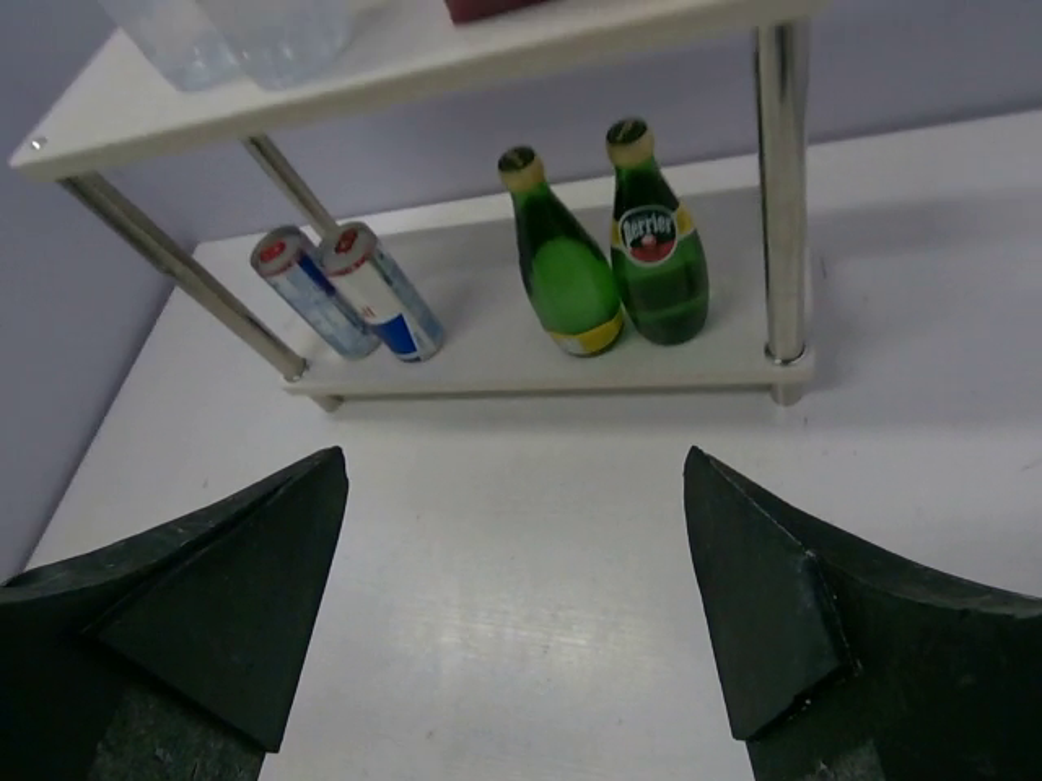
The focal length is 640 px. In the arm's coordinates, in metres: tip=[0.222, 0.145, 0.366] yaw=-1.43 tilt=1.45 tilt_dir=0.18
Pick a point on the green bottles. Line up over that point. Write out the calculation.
Green bottles: at (562, 262)
Going straight down, the gripper lands at: (709, 681)
Error right in the image ≈ -0.046 m
Error up in the image ≈ 0.254 m
Image right, in the arm's axes = (cos(yaw), sin(yaw)) = (cos(-1.43), sin(-1.43)) = (0.140, -0.990)
Image up, in the arm's axes = (-sin(yaw), cos(yaw)) = (0.990, 0.140)
Move = error right × image right + error up × image up = -0.046 × (0.140, -0.990) + 0.254 × (0.990, 0.140) = (0.245, 0.081) m
Target = tip + move = (0.222, 0.145) + (0.245, 0.081) = (0.467, 0.226) m
Length of the move = √(0.245² + 0.081²) = 0.258 m
Lined up already (within 0.02 m)? 0.258 ≥ 0.02, so no
